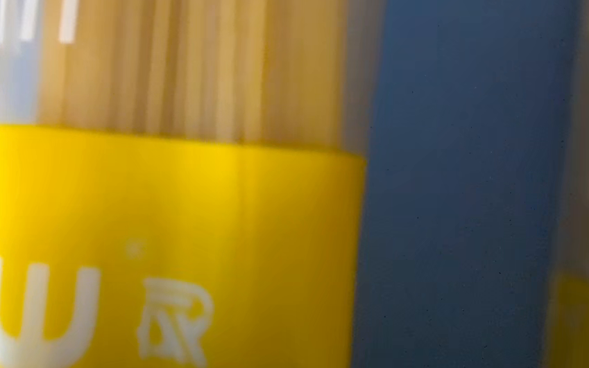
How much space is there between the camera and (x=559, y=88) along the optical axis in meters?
0.099

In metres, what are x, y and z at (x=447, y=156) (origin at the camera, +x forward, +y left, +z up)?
(0.104, -0.028, 0.006)

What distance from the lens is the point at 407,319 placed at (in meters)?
0.105

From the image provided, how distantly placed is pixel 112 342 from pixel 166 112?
0.087 ft

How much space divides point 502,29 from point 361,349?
65 mm

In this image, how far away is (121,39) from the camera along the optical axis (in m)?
0.054

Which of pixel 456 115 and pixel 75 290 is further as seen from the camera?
pixel 456 115

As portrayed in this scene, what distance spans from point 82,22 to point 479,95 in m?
0.078

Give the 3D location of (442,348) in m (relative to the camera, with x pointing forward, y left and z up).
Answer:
(0.103, -0.025, -0.027)

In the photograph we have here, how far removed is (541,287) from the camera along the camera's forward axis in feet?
0.324

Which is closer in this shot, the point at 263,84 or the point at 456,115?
the point at 263,84

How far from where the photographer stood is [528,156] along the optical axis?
0.327 feet

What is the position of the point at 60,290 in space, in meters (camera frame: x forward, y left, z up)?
(0.055, 0.029, -0.013)

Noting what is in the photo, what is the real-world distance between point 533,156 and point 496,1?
2.9 cm

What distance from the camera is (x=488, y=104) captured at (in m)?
0.102

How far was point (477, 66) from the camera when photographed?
103 millimetres

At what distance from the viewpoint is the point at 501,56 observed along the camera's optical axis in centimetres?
10.1

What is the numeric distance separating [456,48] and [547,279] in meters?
0.041

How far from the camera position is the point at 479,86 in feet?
0.336
